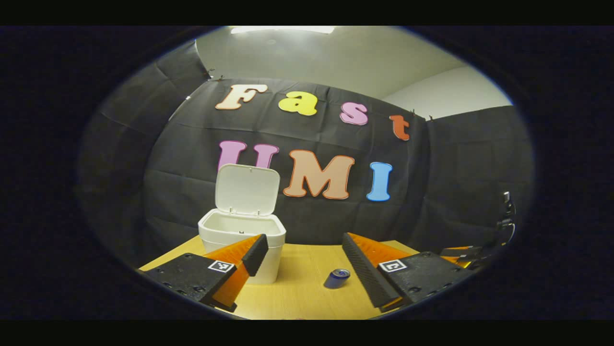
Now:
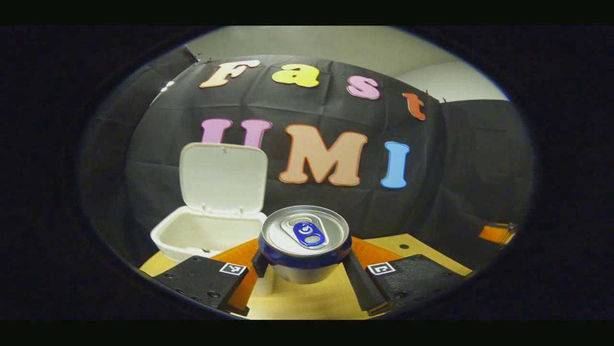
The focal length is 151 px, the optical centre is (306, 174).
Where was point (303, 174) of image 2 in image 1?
[303, 190]
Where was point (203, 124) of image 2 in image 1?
[221, 144]
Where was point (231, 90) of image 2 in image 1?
[245, 115]
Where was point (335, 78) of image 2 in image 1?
[330, 105]
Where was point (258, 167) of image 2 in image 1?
[273, 183]
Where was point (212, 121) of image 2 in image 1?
[229, 143]
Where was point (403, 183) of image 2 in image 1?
[386, 197]
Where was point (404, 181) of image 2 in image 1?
[387, 195]
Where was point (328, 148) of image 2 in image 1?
[322, 169]
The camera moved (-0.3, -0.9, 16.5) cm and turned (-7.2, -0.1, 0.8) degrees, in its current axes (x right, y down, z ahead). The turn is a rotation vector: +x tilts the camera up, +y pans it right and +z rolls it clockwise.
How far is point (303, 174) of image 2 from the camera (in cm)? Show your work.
Match in image 1: (303, 190)
Lens distortion: small
With the camera's turn undone = (303, 190) rotated by (7.2, 0.1, -0.8) degrees = (303, 171)
Shift in y = 171 - 174 = -3 px, too small to triangulate
Depth ≈ 61.6 cm
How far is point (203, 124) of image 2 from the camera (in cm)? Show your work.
Match in image 1: (221, 144)
Lens distortion: too large to triangulate
Depth ≈ 52.6 cm
